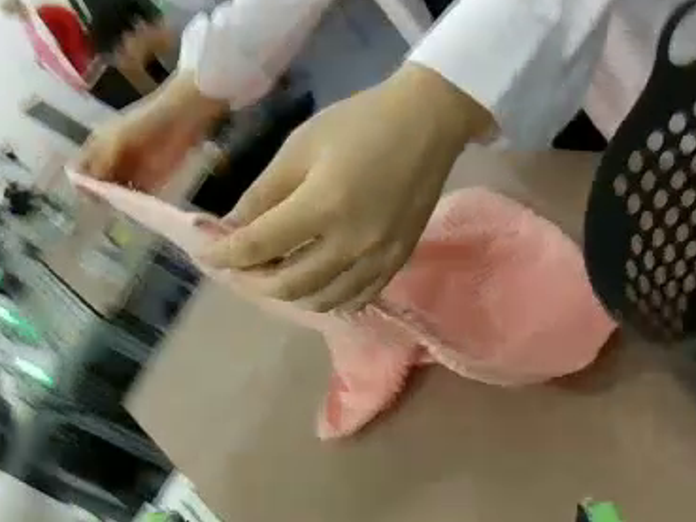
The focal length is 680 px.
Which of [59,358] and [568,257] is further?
[59,358]

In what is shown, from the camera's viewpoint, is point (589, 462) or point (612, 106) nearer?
point (589, 462)

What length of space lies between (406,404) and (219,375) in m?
0.38

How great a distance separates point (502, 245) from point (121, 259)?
155.0 cm

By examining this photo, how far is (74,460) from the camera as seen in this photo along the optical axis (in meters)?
2.49

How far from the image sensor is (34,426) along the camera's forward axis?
1982 mm

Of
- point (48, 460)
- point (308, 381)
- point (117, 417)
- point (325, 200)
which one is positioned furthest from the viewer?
point (48, 460)

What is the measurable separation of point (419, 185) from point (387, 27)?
3.30 m

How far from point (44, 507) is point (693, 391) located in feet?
2.90

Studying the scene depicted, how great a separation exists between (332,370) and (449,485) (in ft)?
0.81

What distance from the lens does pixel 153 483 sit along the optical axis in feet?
8.27

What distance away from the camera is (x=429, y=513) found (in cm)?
62.3

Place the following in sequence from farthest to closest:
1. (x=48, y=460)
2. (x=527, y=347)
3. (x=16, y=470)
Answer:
1. (x=48, y=460)
2. (x=16, y=470)
3. (x=527, y=347)

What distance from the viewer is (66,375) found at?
1997 mm

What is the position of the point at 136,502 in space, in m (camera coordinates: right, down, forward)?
(-0.836, 0.930, 2.474)

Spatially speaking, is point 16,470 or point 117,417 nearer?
point 16,470

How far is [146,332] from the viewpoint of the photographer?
215.4cm

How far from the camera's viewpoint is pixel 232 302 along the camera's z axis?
1.10 m

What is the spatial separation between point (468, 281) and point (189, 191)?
1393 millimetres

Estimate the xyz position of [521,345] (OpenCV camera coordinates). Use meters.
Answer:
(0.174, 0.083, 0.666)

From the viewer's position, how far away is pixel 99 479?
251.7 cm

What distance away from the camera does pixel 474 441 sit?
63.9 cm

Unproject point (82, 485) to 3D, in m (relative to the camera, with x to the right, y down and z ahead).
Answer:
(-1.029, 0.840, 2.388)
